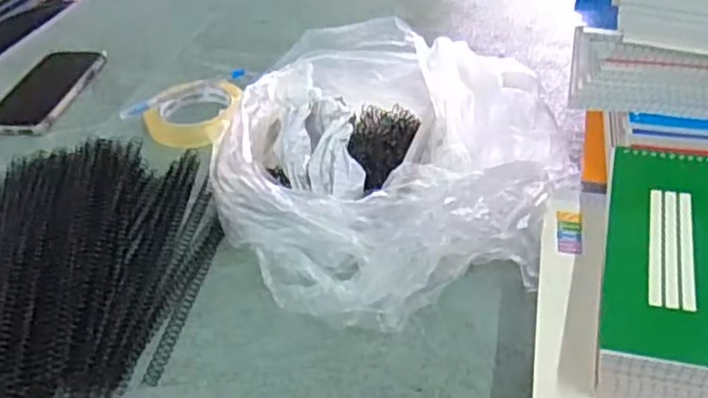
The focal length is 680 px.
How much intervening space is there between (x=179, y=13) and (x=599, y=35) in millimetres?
714

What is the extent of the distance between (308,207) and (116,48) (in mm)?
538

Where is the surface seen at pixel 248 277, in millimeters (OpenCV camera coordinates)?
(-88, 66, 577)

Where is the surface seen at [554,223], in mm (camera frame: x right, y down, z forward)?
(152, 19, 509)

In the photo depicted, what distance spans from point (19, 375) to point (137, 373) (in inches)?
3.09

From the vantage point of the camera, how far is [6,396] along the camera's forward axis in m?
0.484

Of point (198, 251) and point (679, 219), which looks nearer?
point (679, 219)

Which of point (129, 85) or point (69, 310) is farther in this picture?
point (129, 85)

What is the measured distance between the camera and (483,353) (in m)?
0.491

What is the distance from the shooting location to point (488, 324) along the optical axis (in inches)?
20.14

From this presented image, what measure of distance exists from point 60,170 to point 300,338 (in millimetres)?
303

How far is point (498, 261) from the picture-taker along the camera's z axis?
55.4 cm

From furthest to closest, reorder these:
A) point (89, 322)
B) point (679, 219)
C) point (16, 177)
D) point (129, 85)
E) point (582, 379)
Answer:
1. point (129, 85)
2. point (16, 177)
3. point (89, 322)
4. point (679, 219)
5. point (582, 379)

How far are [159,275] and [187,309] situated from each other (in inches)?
1.71

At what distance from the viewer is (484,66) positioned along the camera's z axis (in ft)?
2.040

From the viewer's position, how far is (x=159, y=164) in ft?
2.281

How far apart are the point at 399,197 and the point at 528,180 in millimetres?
102

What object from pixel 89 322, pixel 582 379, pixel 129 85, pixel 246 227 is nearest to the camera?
pixel 582 379

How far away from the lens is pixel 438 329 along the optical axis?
0.515 metres

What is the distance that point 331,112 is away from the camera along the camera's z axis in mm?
613

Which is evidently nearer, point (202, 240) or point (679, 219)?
point (679, 219)

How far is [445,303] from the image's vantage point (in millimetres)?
534

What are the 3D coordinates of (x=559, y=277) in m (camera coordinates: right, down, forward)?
(0.142, 0.054, 0.466)
